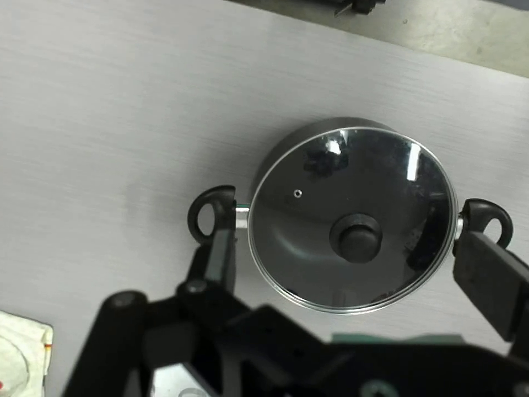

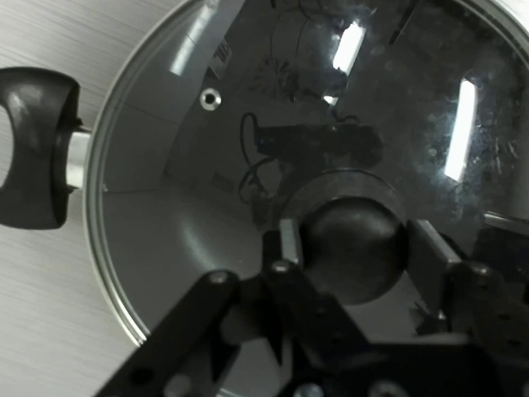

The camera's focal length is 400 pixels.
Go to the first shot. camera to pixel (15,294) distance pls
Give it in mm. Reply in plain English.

Roughly 672 millimetres from the viewpoint.

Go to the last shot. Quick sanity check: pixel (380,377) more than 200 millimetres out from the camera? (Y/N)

N.

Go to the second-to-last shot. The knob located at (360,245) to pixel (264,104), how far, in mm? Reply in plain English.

It comes to 228 millimetres.

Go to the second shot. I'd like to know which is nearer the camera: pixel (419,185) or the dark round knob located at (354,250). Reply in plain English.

The dark round knob located at (354,250) is nearer the lens.

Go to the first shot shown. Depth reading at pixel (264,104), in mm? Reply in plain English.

The depth is 546 millimetres.

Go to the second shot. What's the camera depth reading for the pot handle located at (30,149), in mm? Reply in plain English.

Estimated at 212 millimetres.

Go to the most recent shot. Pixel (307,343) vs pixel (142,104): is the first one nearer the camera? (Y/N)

Y.

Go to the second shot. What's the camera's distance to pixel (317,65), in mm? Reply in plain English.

Around 188 millimetres.

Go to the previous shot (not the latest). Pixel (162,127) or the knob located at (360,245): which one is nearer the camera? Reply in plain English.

The knob located at (360,245), I think.

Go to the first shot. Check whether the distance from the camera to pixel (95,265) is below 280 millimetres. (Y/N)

N.

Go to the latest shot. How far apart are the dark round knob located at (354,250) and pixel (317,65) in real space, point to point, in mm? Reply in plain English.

~88 millimetres

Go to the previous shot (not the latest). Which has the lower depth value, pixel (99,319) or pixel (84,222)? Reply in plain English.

Should be pixel (99,319).

